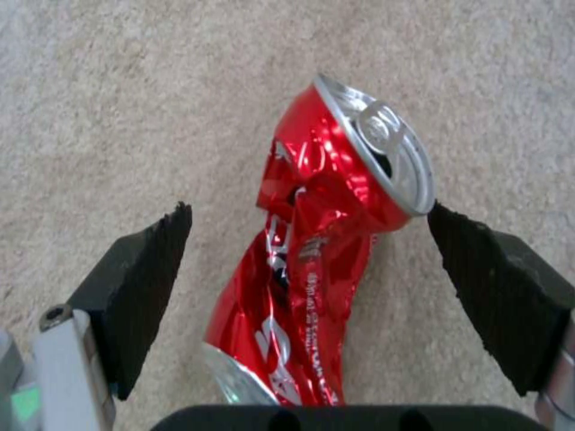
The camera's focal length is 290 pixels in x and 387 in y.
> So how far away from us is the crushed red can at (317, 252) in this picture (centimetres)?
about 10.0 centimeters
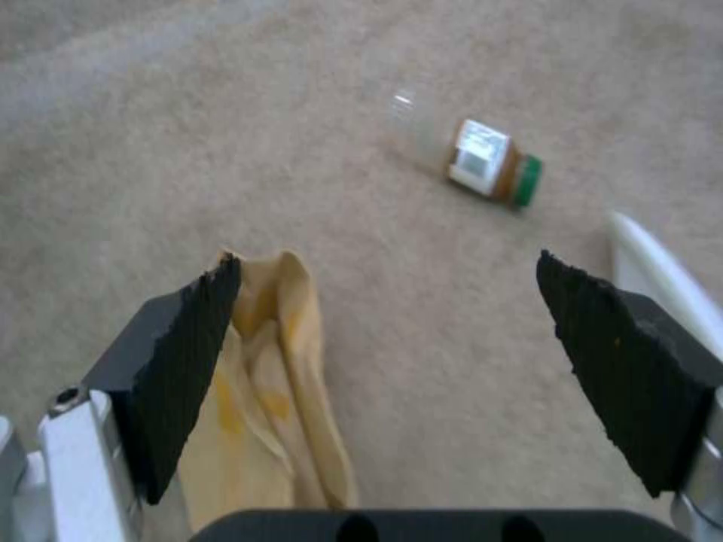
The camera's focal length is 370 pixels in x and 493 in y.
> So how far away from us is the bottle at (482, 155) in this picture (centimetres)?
about 37.2 centimeters
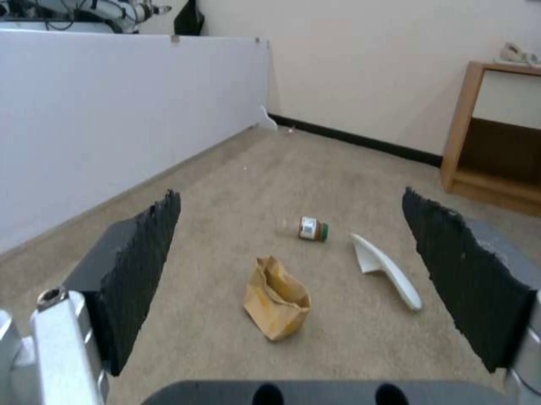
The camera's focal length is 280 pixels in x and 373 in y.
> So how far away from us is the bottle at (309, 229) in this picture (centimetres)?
about 88.2 centimeters
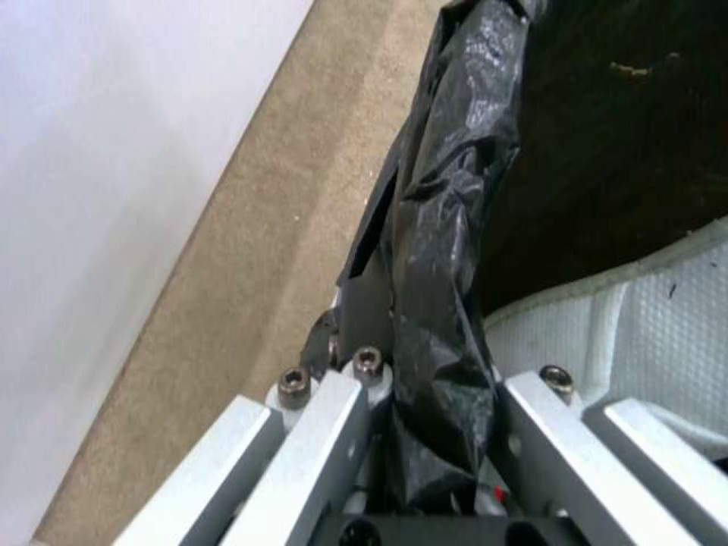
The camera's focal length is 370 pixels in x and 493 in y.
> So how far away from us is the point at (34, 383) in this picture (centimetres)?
about 32.7 centimeters
